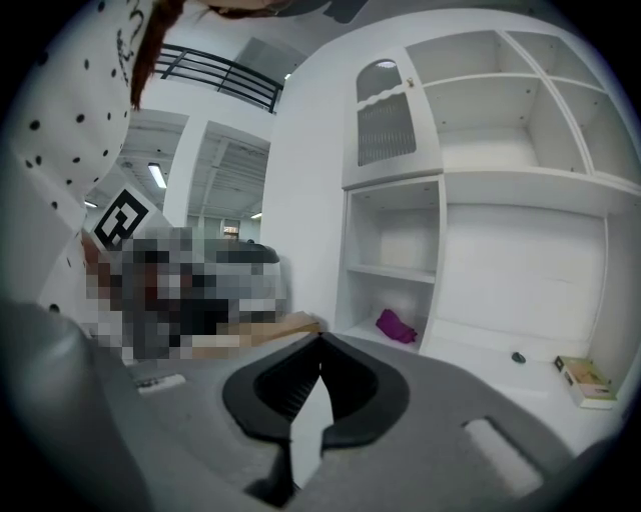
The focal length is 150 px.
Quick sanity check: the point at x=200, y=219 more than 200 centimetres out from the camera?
yes
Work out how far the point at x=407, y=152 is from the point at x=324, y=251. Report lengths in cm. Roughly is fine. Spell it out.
sixty-three centimetres
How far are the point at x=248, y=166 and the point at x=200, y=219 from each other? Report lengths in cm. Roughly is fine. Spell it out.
four hundred twenty-two centimetres
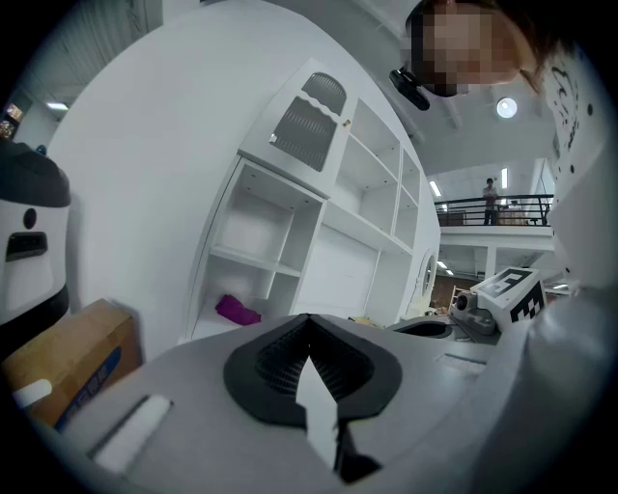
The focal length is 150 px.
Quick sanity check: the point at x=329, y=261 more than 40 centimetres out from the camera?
yes
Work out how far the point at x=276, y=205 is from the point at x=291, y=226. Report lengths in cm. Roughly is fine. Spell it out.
eleven centimetres
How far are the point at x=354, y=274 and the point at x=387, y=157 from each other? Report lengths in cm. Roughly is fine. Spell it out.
seventy-six centimetres
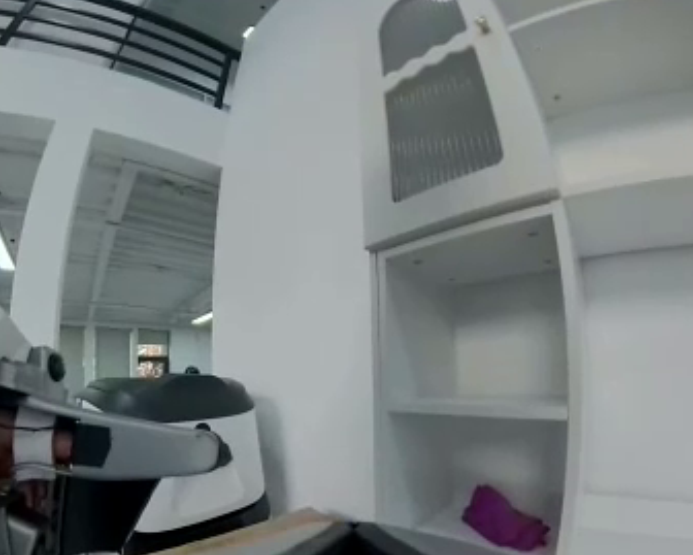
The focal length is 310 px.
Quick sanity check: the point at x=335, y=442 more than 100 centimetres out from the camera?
no
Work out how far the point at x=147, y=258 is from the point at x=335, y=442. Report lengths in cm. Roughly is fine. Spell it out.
three hundred twenty-two centimetres
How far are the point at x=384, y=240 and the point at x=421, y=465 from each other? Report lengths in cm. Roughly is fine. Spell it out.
thirty-nine centimetres
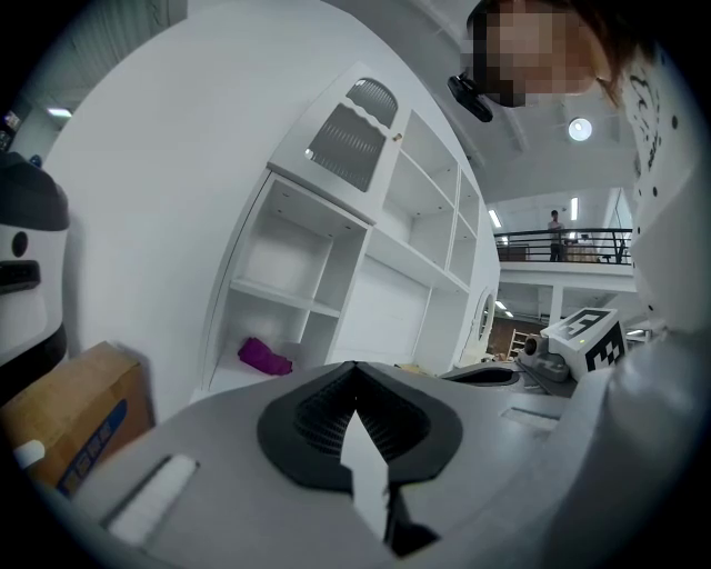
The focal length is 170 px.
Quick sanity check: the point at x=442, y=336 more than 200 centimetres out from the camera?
no
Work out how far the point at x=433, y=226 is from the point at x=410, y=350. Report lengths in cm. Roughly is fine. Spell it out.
seventy centimetres
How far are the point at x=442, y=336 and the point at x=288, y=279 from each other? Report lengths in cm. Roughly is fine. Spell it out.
eighty-two centimetres
